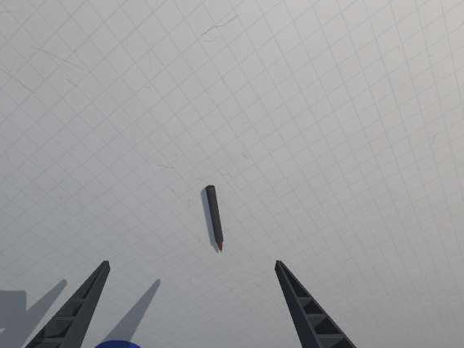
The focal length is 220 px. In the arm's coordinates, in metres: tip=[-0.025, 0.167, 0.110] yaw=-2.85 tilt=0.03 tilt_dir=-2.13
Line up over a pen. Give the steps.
Pen: at (215, 215)
Spot straight below the gripper: (191, 183)
Offset right in the image ≈ 0.028 m
Offset up in the image ≈ -0.036 m
Image right, in the arm's axes = (cos(yaw), sin(yaw)) = (cos(-2.85), sin(-2.85)) = (-0.958, -0.287)
Image up, in the arm's axes = (-sin(yaw), cos(yaw)) = (0.287, -0.958)
Move = offset right × image right + offset up × image up = 0.028 × (-0.958, -0.287) + (-0.036) × (0.287, -0.958) = (-0.037, 0.026) m
Goal = tip + move = (-0.025, 0.167) + (-0.037, 0.026) = (-0.062, 0.193) m
Distance to move = √((-0.037)² + 0.026²) = 0.045 m
Already lined up (within 0.02 m)? 0.045 ≥ 0.02, so no
